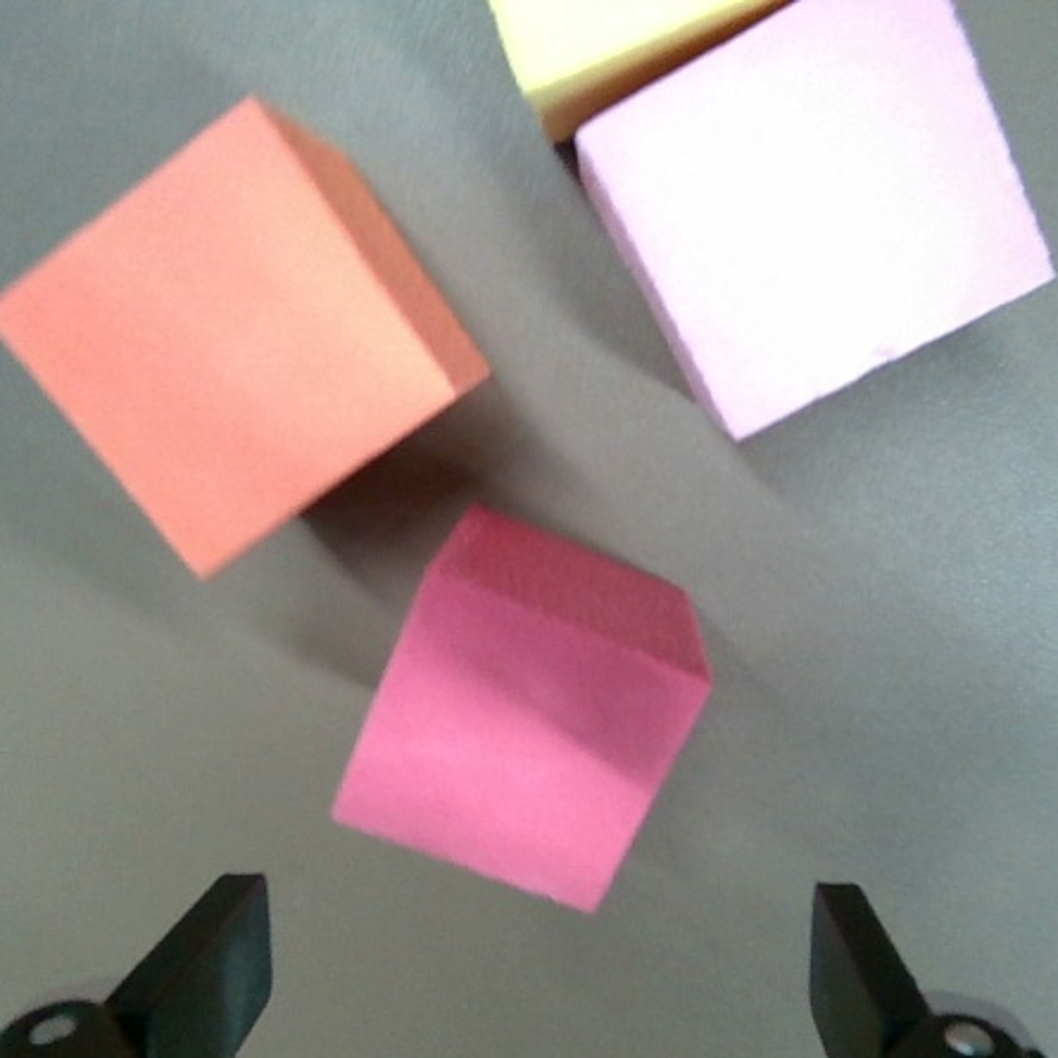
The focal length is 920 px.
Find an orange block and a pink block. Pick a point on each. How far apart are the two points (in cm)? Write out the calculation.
Orange block: at (241, 334), depth ≈ 16.2 cm
Pink block: at (540, 695), depth ≈ 18.1 cm
Offset across the image ≈ 8.4 cm
Depth offset = 18.1 - 16.2 = 1.9 cm
Straight-line distance = √(offset across the image² + depth offset²) = √(8.4² + 1.9²) = 8.6 cm
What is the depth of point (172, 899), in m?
0.267
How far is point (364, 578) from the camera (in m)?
0.238
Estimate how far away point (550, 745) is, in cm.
18.4
